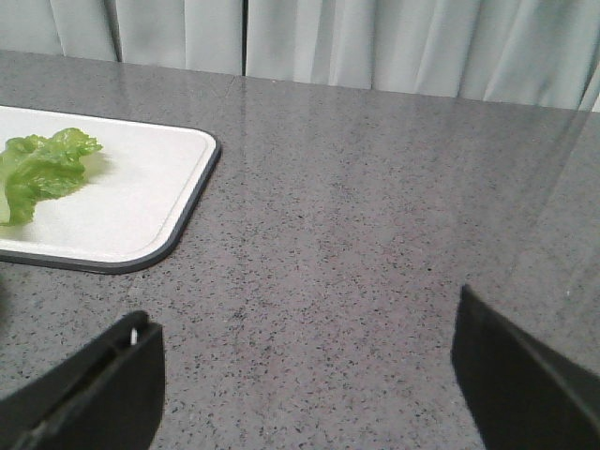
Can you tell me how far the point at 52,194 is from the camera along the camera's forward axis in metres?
0.424

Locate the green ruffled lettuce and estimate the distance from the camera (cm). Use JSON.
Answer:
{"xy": [42, 171], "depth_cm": 42.5}

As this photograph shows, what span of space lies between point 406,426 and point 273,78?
0.573 m

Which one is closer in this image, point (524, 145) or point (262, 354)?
point (262, 354)

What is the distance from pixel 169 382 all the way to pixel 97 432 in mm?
218

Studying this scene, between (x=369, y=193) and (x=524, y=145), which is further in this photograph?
(x=524, y=145)

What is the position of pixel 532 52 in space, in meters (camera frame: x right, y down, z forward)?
(0.337, -0.231, 0.665)

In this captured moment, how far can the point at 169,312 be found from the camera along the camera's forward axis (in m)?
0.331

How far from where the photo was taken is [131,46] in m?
0.720

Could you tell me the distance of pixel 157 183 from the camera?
1.480ft

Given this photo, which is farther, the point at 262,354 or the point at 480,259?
the point at 480,259

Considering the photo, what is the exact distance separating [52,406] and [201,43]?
2.327 feet

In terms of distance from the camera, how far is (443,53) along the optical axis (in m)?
0.670

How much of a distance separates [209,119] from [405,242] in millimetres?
307

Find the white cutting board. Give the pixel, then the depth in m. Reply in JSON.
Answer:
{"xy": [123, 211], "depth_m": 0.412}

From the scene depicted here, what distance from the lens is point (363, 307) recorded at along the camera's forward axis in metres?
0.349

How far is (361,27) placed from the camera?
656 mm

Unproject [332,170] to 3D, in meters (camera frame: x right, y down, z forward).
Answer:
(0.039, -0.049, 0.511)

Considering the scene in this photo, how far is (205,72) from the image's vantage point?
717 mm
